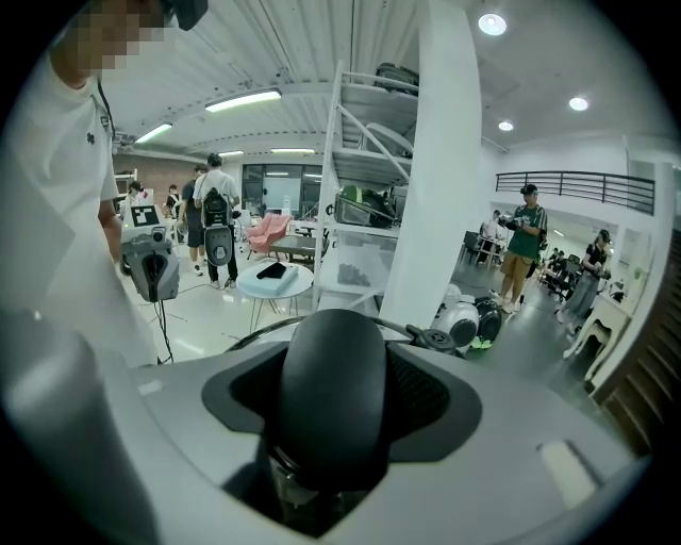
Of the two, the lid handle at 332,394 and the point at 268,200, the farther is the point at 268,200.
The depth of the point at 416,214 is 2.2 feet.
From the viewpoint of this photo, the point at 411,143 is 3.5 feet away.
